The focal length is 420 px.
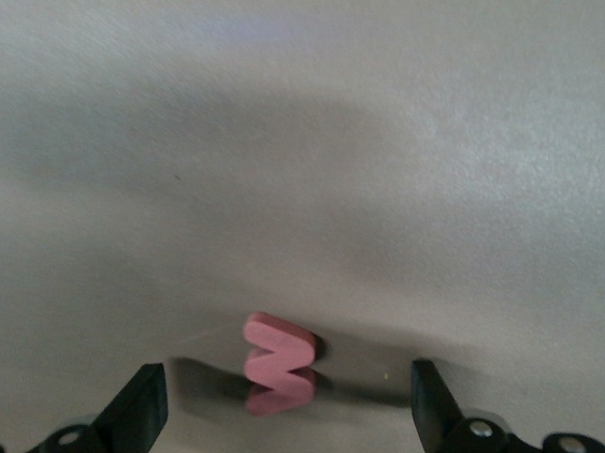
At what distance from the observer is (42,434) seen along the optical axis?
0.165 metres

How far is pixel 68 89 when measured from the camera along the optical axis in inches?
5.44

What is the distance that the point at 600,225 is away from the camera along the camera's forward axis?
0.130 metres

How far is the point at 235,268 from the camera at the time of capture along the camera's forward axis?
14.5 cm

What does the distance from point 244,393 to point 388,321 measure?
0.194 feet

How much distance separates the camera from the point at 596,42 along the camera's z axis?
12.0cm

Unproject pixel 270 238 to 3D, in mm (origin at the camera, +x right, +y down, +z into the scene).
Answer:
(-11, 4, 141)

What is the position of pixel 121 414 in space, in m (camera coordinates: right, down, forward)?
(-0.051, 0.053, 0.119)

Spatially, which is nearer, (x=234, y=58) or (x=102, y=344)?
(x=234, y=58)

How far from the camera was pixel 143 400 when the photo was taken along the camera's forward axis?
0.433 feet

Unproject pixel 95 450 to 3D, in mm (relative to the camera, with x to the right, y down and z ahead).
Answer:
(-49, 53, 101)

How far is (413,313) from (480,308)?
0.023m

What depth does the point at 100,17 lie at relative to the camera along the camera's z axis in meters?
0.133

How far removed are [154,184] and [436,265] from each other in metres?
0.099

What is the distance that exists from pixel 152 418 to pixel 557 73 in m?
0.169

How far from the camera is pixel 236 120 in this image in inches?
5.31

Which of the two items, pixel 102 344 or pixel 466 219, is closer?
pixel 466 219

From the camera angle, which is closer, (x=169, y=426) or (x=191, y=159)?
(x=191, y=159)

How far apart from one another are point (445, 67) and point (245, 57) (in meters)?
0.063

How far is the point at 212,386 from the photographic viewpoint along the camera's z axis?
0.507 feet

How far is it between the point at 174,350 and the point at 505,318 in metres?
0.117
